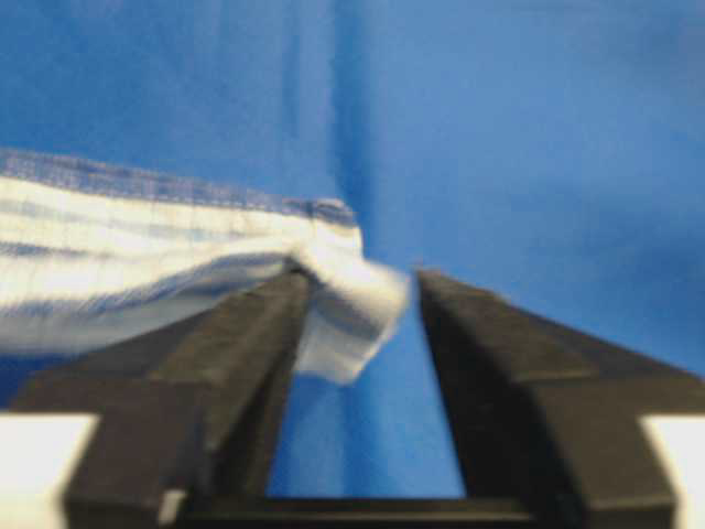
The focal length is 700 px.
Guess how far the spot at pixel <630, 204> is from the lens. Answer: 28.4cm
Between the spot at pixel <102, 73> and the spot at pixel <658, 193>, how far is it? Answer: 22.5cm
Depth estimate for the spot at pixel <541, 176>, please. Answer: 28.0cm
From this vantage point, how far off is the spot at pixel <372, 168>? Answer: 26.6cm
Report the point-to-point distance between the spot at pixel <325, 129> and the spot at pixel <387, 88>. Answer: 3.3cm
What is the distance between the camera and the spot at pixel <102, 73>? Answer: 25.7cm
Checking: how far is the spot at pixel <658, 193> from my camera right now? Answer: 28.9cm
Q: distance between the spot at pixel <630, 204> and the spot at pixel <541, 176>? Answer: 3.9cm
